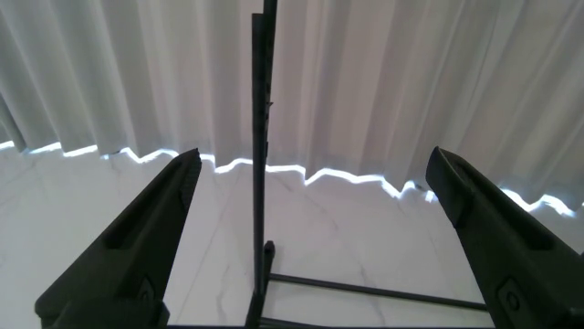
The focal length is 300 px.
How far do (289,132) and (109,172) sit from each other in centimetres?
81.8

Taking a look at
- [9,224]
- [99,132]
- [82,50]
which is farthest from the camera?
[99,132]

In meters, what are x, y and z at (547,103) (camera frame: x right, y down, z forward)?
(1.020, -0.251, 1.162)

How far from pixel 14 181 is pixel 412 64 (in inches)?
65.45

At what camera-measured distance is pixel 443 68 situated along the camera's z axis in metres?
1.091

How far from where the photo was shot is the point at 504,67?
3.561 feet

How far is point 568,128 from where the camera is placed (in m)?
1.186

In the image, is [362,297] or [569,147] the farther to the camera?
[569,147]

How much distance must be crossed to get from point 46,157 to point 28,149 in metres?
0.120

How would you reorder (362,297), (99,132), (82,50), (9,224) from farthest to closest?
(99,132) → (82,50) → (9,224) → (362,297)

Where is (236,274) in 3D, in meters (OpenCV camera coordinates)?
(-0.170, 0.339, 0.925)

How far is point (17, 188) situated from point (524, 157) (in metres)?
2.138

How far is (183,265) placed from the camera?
36.76 inches

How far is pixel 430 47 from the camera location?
1.067 meters

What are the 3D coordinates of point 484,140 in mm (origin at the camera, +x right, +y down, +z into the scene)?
(831, -113, 1256)

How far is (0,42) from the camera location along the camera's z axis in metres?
1.145

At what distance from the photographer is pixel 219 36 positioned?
1.128 m

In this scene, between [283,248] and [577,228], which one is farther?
[577,228]

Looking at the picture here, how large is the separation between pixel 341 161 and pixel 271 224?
491 millimetres

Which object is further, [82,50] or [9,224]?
[82,50]

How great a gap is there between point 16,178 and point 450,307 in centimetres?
169.2

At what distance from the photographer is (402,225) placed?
1.169 meters

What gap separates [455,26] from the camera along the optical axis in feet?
3.295
